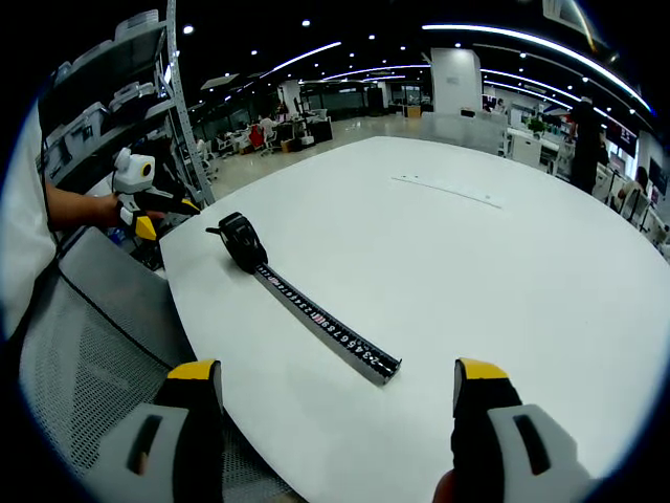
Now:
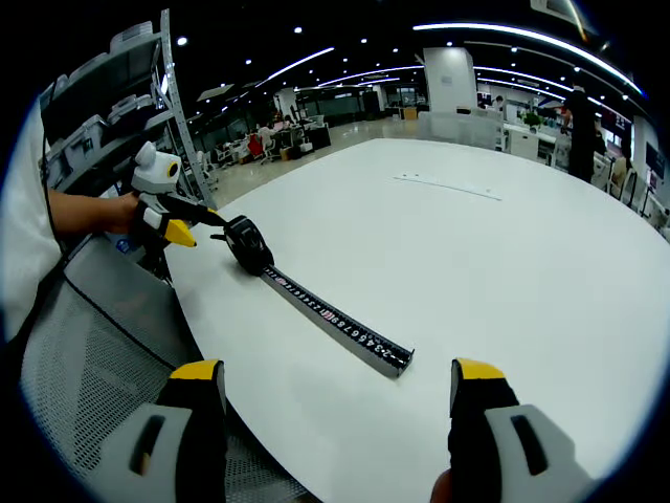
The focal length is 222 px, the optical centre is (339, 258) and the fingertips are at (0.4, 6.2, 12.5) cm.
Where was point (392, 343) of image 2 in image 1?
[380, 350]
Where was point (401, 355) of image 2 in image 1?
[388, 364]
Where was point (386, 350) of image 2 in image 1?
[374, 357]
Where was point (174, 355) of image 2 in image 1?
[165, 351]
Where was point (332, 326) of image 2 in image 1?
[322, 330]
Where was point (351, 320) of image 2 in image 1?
[341, 324]
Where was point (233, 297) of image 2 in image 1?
[227, 293]
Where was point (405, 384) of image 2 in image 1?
[392, 392]
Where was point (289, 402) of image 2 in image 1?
[279, 404]
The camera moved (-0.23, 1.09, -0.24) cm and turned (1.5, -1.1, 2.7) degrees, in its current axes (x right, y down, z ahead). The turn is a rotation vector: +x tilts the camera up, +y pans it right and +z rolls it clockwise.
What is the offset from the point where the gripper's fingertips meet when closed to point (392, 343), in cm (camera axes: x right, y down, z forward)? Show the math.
Same point in image 1: (380, 350)
Lens distortion: too large to triangulate
Depth by eye ≈ 19.7 cm
Right of the camera ≈ 5.0 cm
Down from the camera ≈ 8.1 cm
Offset = (right, down, depth) - fingertips = (5.0, 8.1, 19.7) - (0.4, 6.2, 12.5) = (4.6, 1.9, 7.2) cm
Between the fingers? no
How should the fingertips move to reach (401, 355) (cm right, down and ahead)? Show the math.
Same point in image 1: (388, 364)
Lens distortion: small
With the camera's turn undone = (388, 364) rotated by (-1.5, 1.1, -2.7) degrees = (398, 369)
Shift in y = 369 - 355 = 14 px
Pixels from centre = 369 - 258 = 111 px
Depth = (focal length × move down - pixels from centre × move ahead) / shift = (222 × 1.09 - 111 × (-0.24)) / 14 = (241.98 - (-26.64)) / 14 = 268.62 / 14 = 19.2 cm
Right of the camera ≈ 5.9 cm
Down from the camera ≈ 9.3 cm
Offset = (right, down, depth) - fingertips = (5.9, 9.3, 19.2) - (0.4, 6.2, 12.5) = (5.5, 3.1, 6.7) cm
Between the fingers? no
